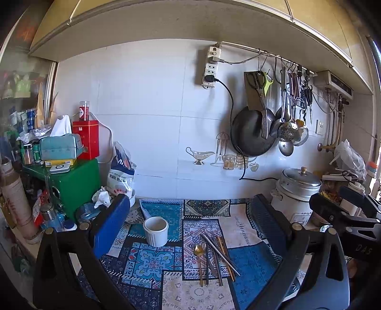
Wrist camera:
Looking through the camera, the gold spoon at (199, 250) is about 46 cm away.
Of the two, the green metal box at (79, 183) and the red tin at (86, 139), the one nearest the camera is the green metal box.
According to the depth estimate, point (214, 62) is 52 cm from the camera.
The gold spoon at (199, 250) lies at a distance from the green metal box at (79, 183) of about 55 cm.
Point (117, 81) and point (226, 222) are 86 cm apart.
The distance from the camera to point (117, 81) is 58 cm.
